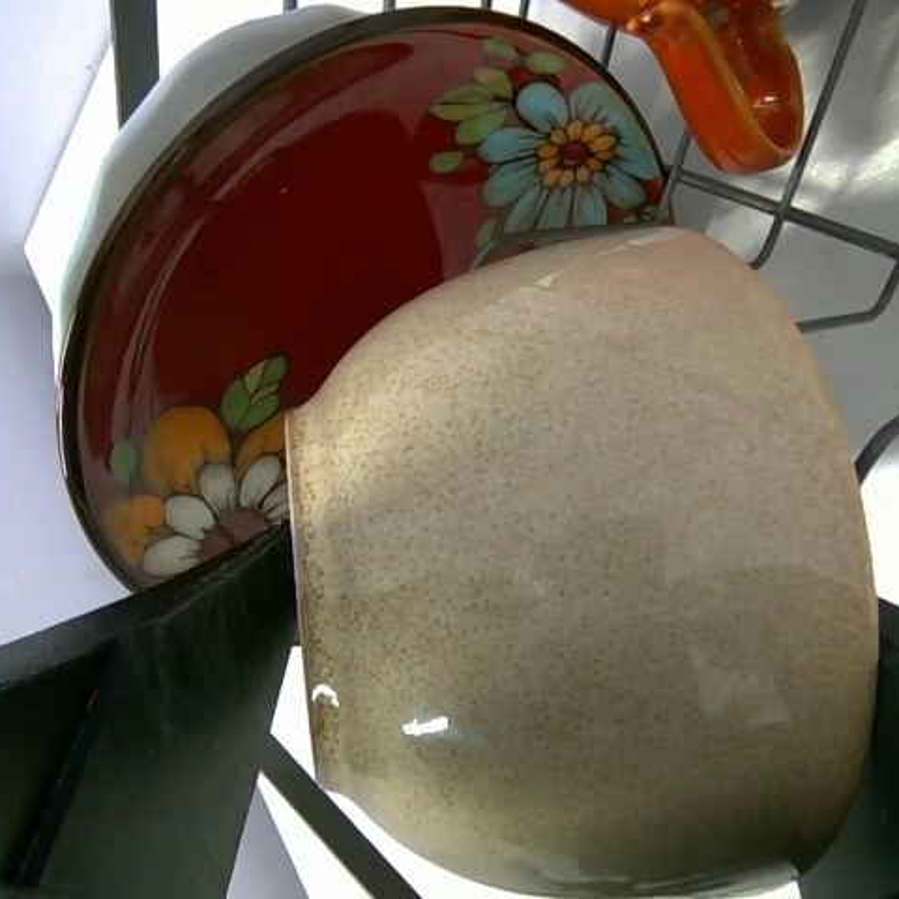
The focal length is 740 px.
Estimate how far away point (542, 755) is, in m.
0.08
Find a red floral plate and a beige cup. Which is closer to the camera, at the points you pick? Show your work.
Red floral plate: at (343, 182), depth ≈ 14.3 cm
Beige cup: at (589, 607), depth ≈ 8.1 cm
Compare the depths: 8.1 < 14.3
Closer to the camera: beige cup
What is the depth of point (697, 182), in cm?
20.0
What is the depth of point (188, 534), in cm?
16.1
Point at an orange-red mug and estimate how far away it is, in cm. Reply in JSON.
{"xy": [746, 42], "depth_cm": 14.8}
